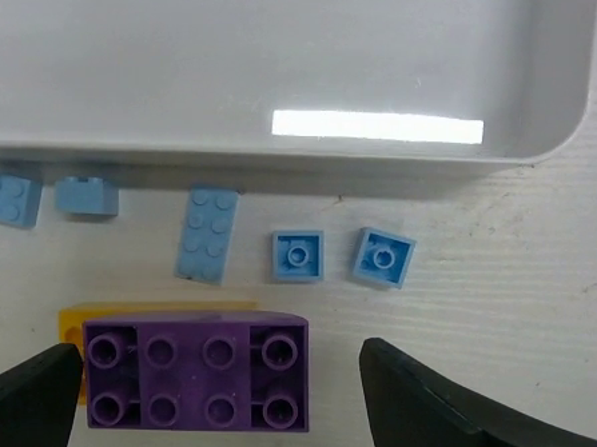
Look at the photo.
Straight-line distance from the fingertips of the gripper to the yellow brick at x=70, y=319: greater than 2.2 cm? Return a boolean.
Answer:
True
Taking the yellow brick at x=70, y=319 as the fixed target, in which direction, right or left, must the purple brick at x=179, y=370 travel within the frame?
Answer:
Left.
